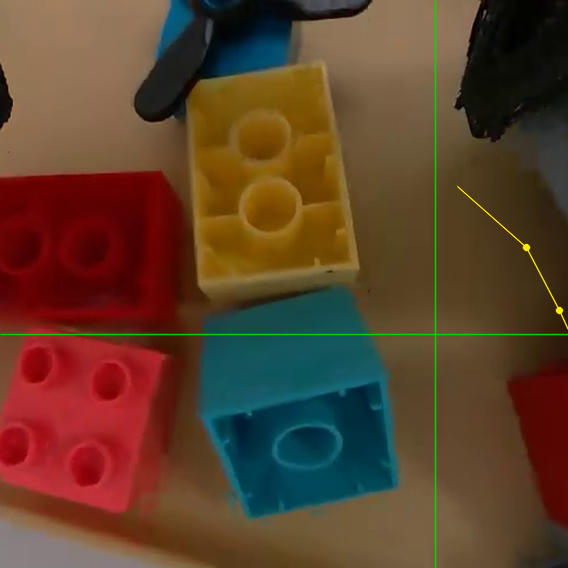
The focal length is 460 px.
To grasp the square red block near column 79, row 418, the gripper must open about 3.6 cm.
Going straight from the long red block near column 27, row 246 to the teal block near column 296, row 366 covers 6.9 cm.
